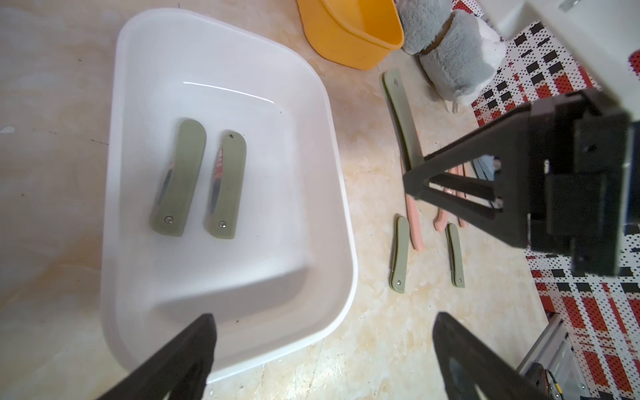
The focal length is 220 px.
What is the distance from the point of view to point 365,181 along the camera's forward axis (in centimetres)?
32.1

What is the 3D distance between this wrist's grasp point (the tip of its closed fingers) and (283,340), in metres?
0.083

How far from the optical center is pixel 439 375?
298 millimetres

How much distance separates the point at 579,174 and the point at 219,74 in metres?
0.273

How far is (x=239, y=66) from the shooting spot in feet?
0.742

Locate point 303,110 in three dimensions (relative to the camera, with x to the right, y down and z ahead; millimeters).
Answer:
(-21, -93, 257)

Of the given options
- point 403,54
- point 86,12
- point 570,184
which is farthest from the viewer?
point 403,54

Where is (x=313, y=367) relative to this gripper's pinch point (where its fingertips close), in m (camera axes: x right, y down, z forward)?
(-0.008, 0.104, 0.123)

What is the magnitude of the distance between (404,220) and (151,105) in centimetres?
32.2

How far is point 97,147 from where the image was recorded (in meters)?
0.174

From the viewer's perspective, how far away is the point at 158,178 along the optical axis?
0.621 feet

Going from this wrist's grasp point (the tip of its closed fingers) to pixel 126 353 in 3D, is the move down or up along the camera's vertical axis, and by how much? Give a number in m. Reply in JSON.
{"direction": "down", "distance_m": 0.022}

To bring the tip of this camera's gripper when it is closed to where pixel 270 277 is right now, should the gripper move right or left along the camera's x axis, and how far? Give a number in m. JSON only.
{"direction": "left", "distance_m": 0.050}

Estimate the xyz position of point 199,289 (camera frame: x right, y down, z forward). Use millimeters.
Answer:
(-101, 71, 185)

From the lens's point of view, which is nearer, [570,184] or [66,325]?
[570,184]

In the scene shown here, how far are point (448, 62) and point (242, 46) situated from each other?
1.369 ft

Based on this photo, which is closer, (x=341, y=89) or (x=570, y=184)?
(x=570, y=184)

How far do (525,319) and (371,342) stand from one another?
0.421m

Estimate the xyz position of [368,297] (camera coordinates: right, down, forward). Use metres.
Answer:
(0.056, 0.113, 0.272)

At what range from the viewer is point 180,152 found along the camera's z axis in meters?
0.198

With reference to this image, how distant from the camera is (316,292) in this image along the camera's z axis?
0.704 feet

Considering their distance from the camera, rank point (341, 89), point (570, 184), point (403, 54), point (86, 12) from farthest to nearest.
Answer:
point (403, 54), point (341, 89), point (86, 12), point (570, 184)

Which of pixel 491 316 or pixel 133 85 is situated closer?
pixel 133 85

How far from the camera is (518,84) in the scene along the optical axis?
58.7 centimetres

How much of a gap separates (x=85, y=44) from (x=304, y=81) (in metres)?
0.187

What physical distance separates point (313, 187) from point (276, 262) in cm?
8.1

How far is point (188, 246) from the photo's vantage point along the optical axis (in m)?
0.189
